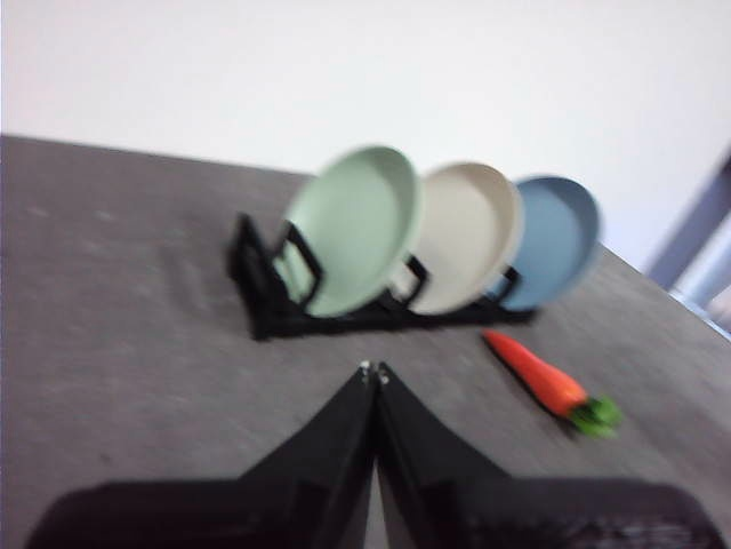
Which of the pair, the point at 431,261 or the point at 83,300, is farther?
the point at 431,261

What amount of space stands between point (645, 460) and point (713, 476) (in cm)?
8.7

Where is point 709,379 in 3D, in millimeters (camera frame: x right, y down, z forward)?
(491, 152, 763)

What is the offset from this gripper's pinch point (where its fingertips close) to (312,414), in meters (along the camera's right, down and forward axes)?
(-0.054, 0.095, 0.319)

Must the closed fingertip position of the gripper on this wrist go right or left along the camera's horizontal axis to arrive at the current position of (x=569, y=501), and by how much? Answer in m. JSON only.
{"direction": "right", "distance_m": 0.020}

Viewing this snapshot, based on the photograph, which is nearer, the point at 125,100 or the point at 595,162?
the point at 125,100

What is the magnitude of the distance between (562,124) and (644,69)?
205mm

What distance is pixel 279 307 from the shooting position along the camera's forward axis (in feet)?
1.68

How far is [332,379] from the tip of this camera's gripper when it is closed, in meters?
0.37

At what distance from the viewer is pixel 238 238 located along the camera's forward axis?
56.2cm

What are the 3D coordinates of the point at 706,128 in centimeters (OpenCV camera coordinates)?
(86.3, -38.1, 135.3)

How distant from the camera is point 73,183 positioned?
0.63 m

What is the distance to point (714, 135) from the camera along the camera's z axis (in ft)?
4.56

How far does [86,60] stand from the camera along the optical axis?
2.179ft

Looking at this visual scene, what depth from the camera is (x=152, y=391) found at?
416 millimetres

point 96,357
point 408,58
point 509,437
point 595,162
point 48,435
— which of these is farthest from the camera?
point 595,162

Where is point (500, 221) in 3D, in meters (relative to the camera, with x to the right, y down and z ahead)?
(0.144, -0.061, 0.591)

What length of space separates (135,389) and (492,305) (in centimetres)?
43.0

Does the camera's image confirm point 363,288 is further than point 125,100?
No

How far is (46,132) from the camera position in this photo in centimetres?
69.3

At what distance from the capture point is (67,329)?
17.31 inches

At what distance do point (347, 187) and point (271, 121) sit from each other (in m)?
0.31

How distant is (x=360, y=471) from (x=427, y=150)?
3.122 ft

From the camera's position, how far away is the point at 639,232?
156.0 cm

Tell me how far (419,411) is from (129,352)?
15.89 inches

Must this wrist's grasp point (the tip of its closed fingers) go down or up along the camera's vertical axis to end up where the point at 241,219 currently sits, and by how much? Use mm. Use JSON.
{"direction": "up", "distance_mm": 87}

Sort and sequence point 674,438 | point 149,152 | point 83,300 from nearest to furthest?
1. point 83,300
2. point 674,438
3. point 149,152
